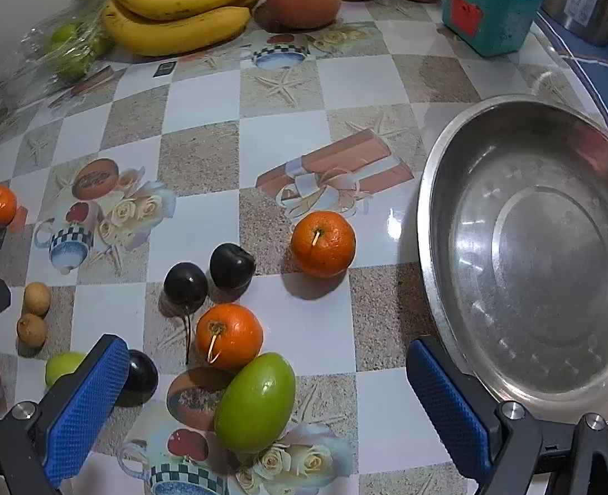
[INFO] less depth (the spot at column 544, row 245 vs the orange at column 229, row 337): orange at column 229, row 337
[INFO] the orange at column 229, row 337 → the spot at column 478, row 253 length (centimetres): 15.8
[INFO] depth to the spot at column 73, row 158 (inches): 10.2
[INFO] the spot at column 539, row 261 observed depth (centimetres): 19.3
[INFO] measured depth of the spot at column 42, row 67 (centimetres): 26.4
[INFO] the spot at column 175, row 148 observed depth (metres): 0.246
